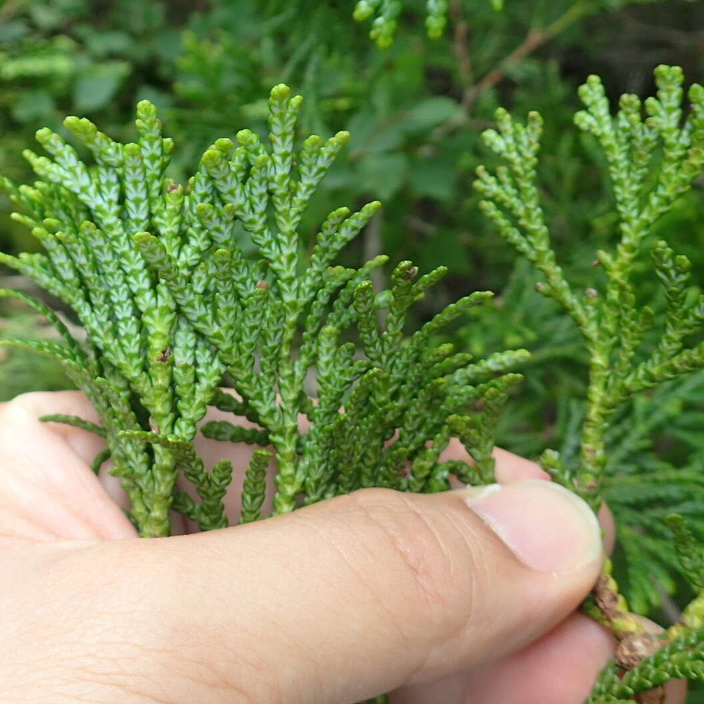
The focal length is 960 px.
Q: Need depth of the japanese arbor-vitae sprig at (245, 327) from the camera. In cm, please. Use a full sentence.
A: The camera is separated from the japanese arbor-vitae sprig at (245, 327) by 12.9 centimeters.
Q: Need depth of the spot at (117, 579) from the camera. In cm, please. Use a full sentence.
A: The camera is separated from the spot at (117, 579) by 11.9 centimeters.
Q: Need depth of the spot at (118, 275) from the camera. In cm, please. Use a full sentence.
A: The camera is separated from the spot at (118, 275) by 13.0 centimeters.
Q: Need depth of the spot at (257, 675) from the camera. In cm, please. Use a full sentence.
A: The camera is separated from the spot at (257, 675) by 11.8 centimeters.
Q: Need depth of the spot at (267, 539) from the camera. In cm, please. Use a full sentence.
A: The camera is separated from the spot at (267, 539) by 12.3 centimeters.
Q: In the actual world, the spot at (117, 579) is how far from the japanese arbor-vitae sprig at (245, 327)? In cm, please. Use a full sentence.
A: The japanese arbor-vitae sprig at (245, 327) lies at a distance from the spot at (117, 579) of about 3.6 centimeters.
